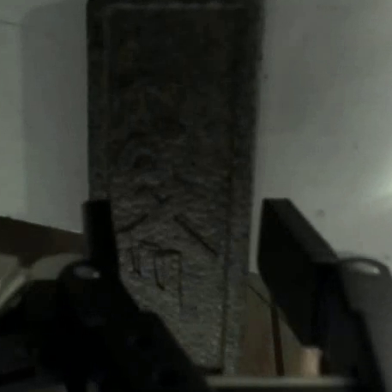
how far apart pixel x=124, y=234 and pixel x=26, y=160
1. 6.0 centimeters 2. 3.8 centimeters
1

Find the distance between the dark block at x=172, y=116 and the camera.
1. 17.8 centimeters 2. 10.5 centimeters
1

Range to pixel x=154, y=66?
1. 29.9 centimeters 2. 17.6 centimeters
2

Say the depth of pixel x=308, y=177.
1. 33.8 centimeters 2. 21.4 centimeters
2

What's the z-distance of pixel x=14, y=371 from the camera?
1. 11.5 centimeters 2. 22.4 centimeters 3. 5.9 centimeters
1

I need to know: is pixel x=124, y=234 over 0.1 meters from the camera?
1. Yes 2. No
1

